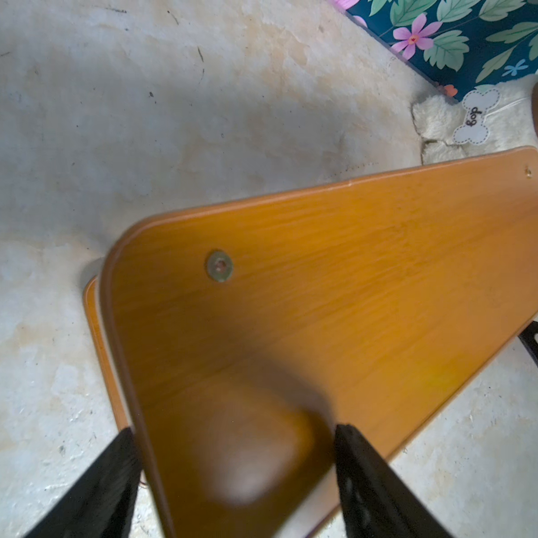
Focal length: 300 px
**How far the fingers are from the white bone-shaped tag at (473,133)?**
I'd put it at 424 millimeters.

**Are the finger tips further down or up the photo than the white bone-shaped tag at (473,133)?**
The finger tips are further down in the photo.

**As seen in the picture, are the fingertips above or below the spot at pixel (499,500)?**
In the picture, the fingertips are above the spot at pixel (499,500).

